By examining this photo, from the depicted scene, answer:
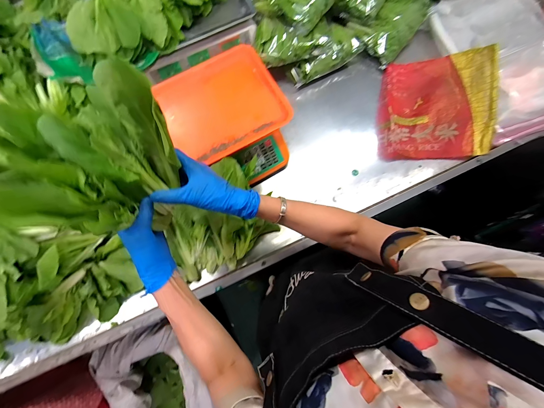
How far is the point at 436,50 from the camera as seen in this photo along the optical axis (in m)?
0.726

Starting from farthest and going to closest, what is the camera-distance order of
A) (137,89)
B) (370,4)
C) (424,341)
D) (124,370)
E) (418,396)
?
1. (124,370)
2. (370,4)
3. (137,89)
4. (424,341)
5. (418,396)

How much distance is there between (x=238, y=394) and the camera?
1.077 ft

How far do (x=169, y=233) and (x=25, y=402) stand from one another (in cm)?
67.7

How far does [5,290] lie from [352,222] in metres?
0.632

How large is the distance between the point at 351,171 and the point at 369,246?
1.028 ft

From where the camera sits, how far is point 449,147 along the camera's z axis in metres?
0.628

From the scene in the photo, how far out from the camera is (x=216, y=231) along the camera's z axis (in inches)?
20.30

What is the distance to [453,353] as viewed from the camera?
0.630 ft

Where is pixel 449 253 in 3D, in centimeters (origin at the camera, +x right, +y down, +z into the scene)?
(19.3, 5.4, 26.4)

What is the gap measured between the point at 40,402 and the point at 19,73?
2.813ft

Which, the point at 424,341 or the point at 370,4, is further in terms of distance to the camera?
the point at 370,4

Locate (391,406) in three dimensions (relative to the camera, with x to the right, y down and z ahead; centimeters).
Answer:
(9.4, 15.9, 19.1)

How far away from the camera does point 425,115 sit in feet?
2.107

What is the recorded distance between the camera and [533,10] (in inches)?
28.65

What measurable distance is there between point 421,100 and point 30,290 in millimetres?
991

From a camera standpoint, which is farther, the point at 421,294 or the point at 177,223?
the point at 177,223

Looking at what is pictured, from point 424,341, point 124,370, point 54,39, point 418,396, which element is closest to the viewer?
point 418,396

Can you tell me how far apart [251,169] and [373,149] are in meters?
0.374

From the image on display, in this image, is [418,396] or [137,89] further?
[137,89]

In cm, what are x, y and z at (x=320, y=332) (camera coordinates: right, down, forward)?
(5.4, 14.5, 27.3)

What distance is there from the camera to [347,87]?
28.16 inches

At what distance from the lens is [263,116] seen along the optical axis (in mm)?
557
